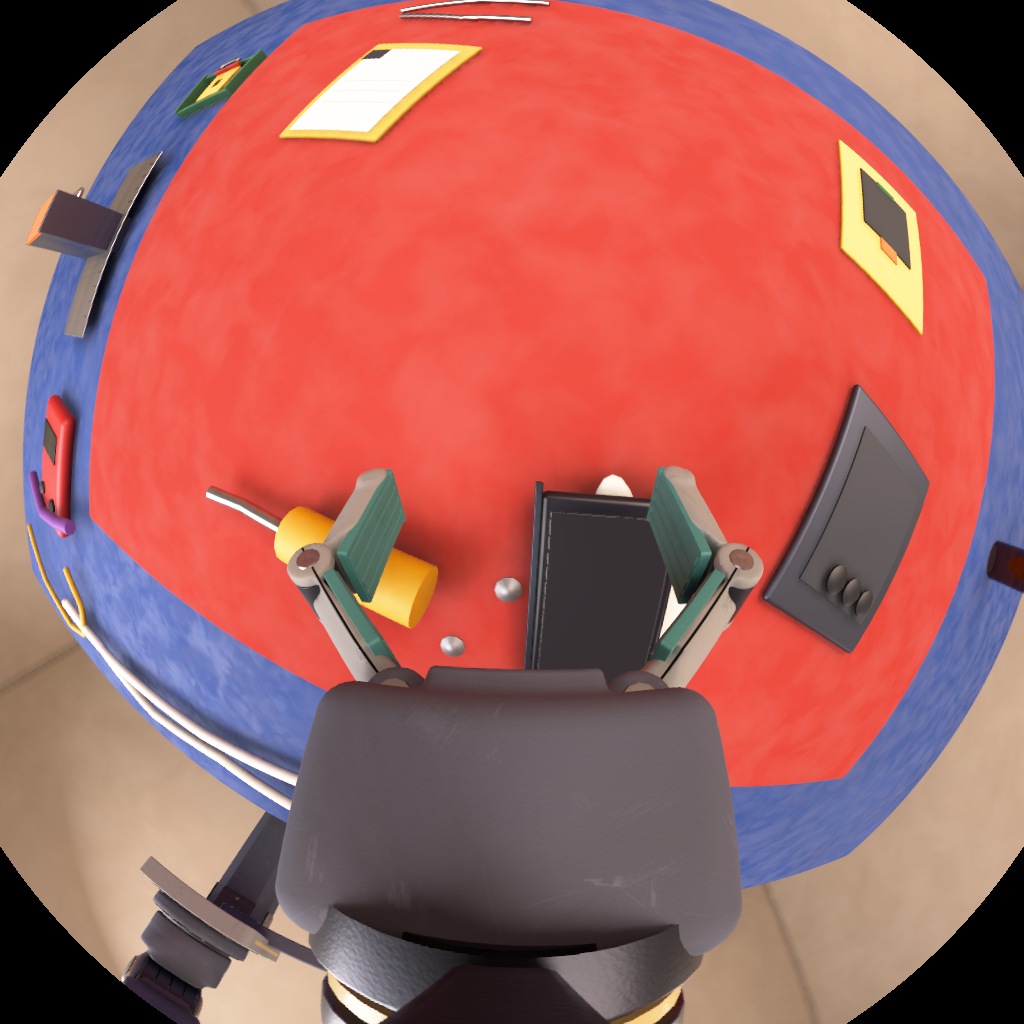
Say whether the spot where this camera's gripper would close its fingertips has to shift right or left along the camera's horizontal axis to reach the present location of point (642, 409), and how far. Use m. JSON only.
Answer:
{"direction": "right", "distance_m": 0.066}

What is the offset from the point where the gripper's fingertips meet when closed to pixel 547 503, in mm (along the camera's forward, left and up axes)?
(45, -13, -3)

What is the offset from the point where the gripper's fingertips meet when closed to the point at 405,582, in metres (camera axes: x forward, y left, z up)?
(0.035, 0.056, -0.042)

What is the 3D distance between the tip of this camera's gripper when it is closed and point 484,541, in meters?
0.077

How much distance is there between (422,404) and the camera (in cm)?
19.4

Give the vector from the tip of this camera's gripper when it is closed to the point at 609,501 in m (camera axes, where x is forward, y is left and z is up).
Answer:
(0.040, -0.043, -0.002)

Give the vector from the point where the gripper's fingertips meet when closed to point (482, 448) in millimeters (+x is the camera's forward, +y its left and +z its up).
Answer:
(60, 21, 27)

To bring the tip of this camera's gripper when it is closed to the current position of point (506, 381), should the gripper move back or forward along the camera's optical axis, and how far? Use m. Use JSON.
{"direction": "forward", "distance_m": 0.053}

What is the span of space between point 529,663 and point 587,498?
0.103m

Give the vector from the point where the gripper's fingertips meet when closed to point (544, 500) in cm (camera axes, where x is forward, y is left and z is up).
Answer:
(4.5, -1.1, -0.2)

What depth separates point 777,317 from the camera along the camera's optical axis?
0.168 meters

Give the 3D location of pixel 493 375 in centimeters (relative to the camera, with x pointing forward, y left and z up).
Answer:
(18.9, 1.0, 7.3)

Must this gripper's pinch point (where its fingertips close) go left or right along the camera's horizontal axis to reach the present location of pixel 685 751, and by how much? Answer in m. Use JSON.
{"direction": "right", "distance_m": 0.021}

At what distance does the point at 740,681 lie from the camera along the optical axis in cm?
21.5

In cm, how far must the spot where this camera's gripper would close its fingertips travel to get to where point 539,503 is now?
4.5

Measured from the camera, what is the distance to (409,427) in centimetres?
19.6

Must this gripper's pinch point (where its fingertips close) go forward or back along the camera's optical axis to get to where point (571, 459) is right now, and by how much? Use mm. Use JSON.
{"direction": "forward", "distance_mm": 59}

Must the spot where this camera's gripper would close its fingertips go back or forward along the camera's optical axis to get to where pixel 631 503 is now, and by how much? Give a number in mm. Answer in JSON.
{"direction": "forward", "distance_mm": 38}
